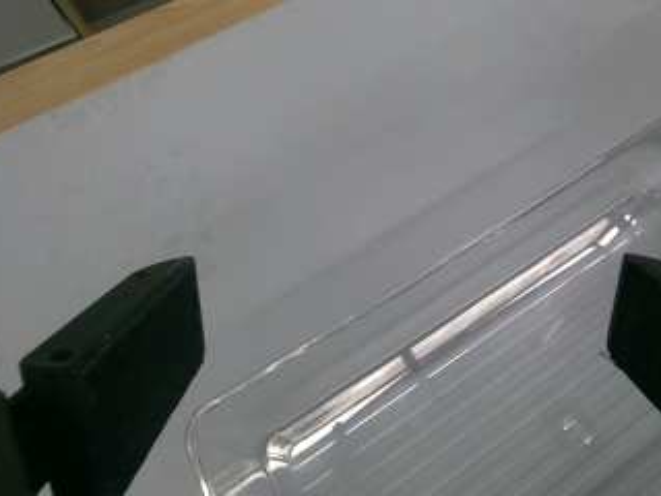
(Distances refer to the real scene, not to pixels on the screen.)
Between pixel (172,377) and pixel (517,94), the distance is 0.283 meters.
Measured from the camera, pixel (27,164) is 0.308 meters away.
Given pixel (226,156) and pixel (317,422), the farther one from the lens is pixel (226,156).
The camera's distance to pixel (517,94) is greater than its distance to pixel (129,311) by 0.212 meters.
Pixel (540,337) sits 0.213 meters from the camera.
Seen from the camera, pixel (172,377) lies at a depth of 0.085 meters.
